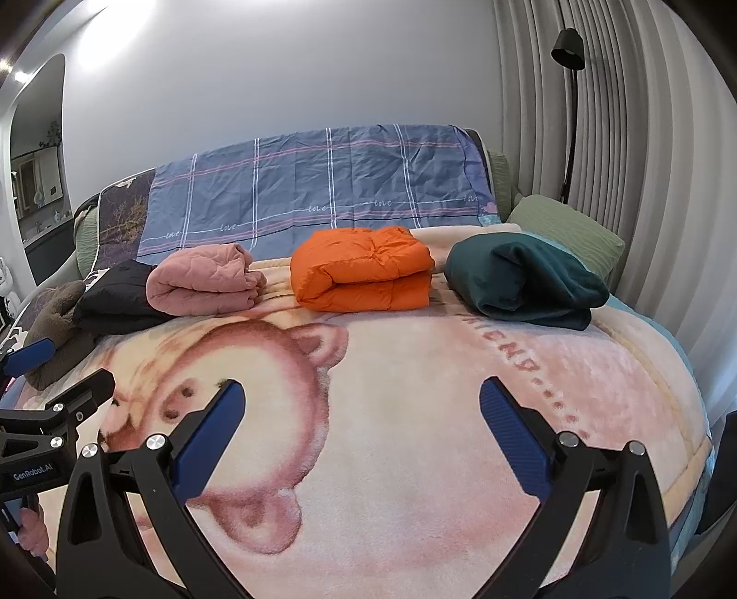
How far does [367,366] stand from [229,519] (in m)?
0.233

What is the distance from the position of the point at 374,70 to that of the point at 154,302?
1.343 m

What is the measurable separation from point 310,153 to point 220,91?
25.18 inches

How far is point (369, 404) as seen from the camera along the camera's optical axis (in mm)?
282

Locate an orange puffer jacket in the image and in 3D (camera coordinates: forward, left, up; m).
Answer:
(364,271), at (0.408, 0.000, 0.040)

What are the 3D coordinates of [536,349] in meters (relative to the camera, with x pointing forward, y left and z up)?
(0.315, -0.224, -0.066)

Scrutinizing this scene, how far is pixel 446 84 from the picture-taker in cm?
109.4

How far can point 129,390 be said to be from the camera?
0.294 meters

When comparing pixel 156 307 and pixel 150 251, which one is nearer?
pixel 156 307

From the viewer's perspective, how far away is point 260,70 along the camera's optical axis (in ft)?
3.144

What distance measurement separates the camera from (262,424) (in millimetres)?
268

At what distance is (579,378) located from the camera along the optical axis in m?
0.254

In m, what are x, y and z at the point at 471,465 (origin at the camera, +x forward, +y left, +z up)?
(0.207, -0.095, -0.148)

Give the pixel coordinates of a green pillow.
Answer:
(562, 230)

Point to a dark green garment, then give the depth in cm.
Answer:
[525,280], 35.6 cm

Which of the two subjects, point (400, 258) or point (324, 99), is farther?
point (324, 99)

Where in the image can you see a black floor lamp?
(569,50)

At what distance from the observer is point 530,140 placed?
106.5cm

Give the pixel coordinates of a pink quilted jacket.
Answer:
[202, 285]

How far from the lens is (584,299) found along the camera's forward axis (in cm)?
33.0

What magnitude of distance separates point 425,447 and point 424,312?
232mm

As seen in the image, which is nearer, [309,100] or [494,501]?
[494,501]
